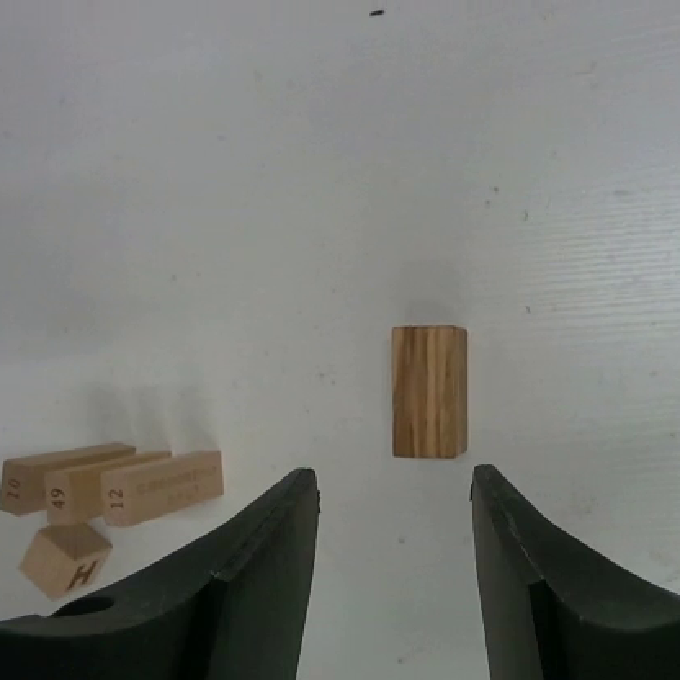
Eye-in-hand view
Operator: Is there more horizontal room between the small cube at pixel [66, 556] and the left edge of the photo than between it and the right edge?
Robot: no
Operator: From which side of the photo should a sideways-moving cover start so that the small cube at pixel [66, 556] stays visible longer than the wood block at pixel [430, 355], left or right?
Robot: right
